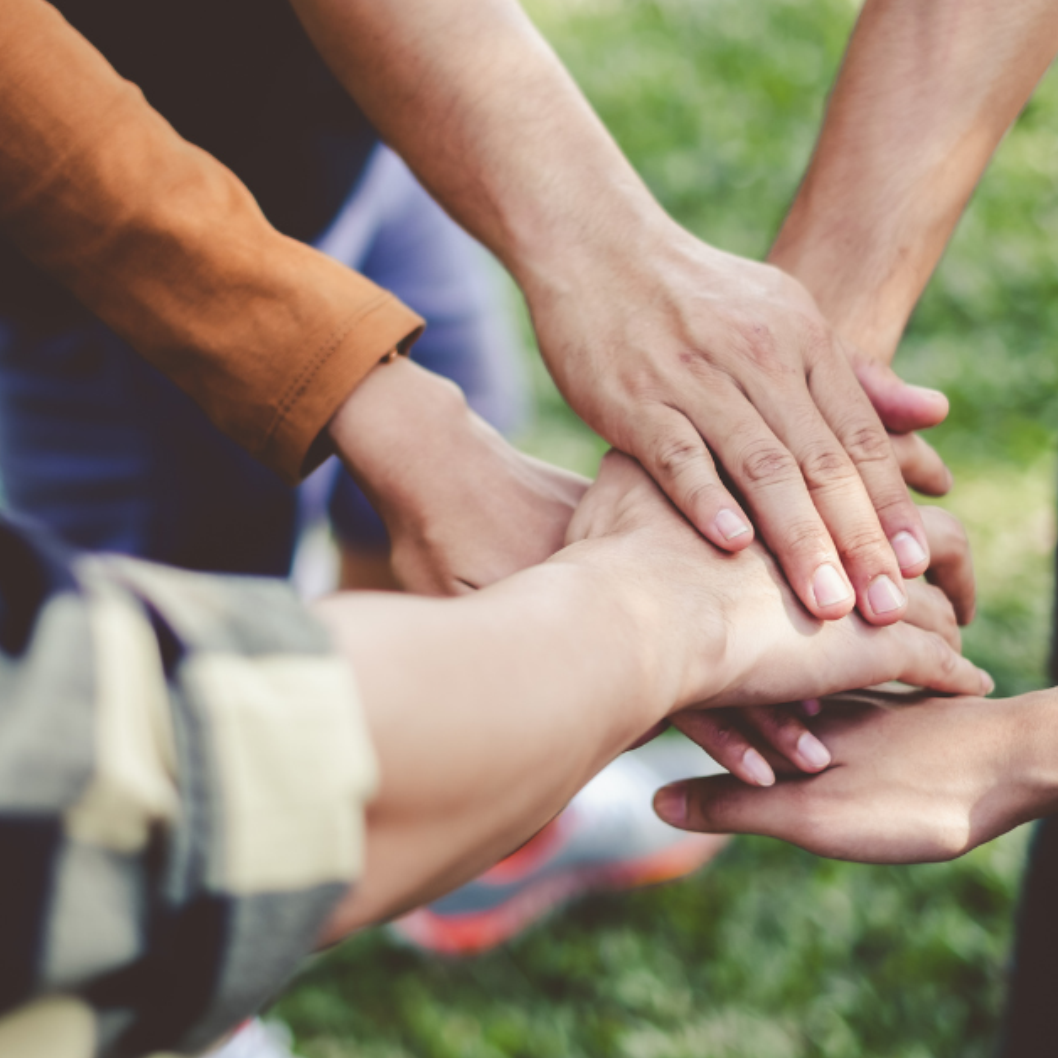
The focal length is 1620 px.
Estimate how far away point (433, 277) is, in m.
0.91
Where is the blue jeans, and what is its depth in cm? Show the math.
Location: (174, 455)
Edge pixels: (7, 496), (497, 293)
Span in the image = √((497 − 7)² + (496 − 293)²) = 530 px
Actual span ≈ 27.7 cm
Distance from the camera = focal length × actual span / span in the image = 1620 × 27.7 / 530 = 84.7 cm
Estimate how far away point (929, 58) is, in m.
0.76
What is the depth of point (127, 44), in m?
0.74
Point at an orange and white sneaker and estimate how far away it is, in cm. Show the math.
Location: (570, 860)
Edge pixels: (411, 944), (715, 769)
Span in the image = √((715 − 411)² + (944 − 769)²) = 351 px
Actual span ≈ 22.8 cm
Distance from the camera = focal length × actual span / span in the image = 1620 × 22.8 / 351 = 105.2 cm
